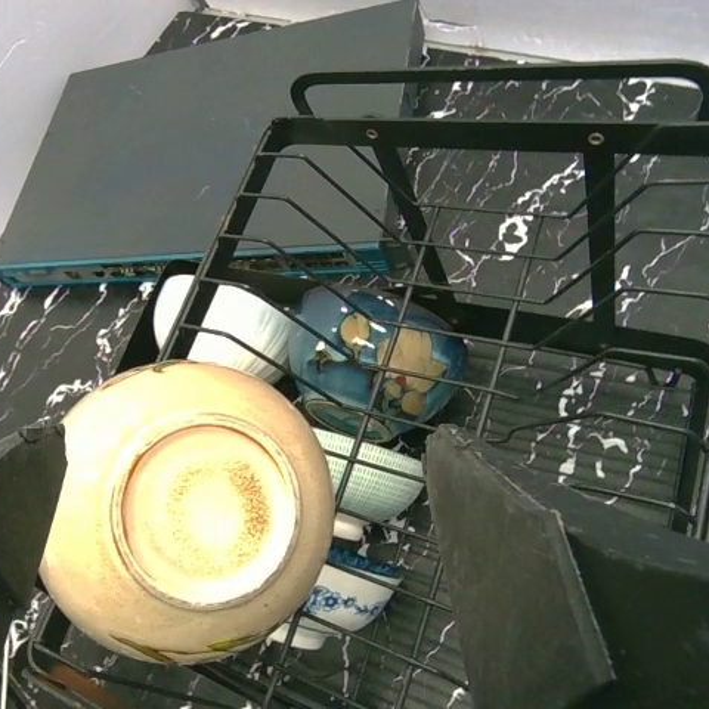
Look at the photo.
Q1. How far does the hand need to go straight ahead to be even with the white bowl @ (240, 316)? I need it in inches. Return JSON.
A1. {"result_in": 9.1}

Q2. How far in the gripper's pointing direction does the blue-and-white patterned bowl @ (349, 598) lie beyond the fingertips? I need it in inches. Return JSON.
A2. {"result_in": 1.7}

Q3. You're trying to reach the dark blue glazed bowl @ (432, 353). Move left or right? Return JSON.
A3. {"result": "right"}

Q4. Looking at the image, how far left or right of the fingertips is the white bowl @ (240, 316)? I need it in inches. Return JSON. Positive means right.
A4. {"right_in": -0.5}

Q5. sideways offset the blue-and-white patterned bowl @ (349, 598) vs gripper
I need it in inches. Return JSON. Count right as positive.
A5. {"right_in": 2.0}

